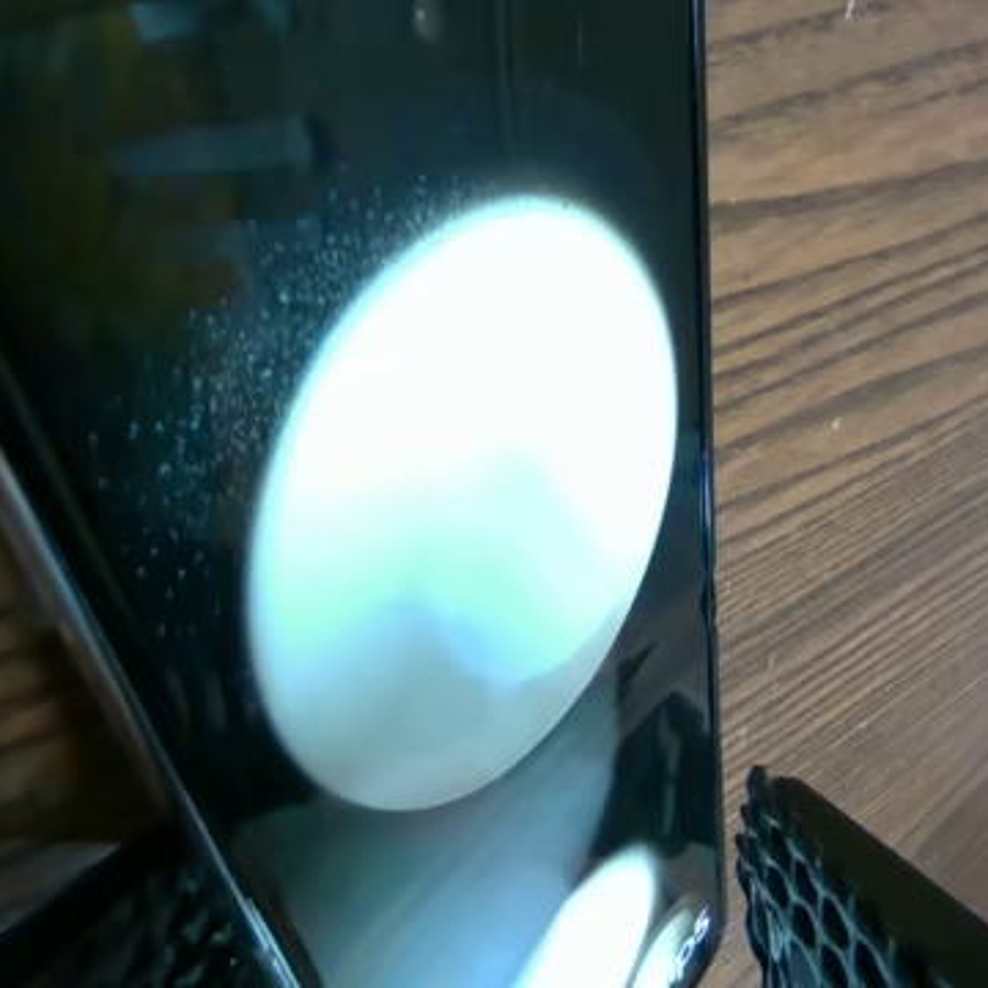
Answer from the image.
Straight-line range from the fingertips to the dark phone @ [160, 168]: 7cm.
